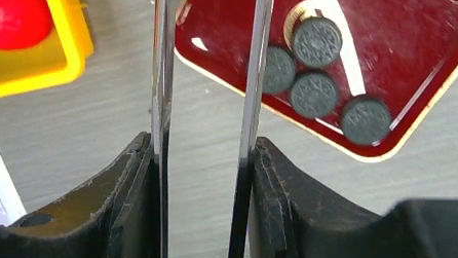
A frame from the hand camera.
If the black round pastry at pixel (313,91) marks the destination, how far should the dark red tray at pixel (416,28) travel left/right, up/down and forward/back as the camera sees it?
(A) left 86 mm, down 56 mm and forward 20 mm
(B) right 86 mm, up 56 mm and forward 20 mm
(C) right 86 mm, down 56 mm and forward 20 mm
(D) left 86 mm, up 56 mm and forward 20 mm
(A)

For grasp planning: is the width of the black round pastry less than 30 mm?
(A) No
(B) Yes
(A)

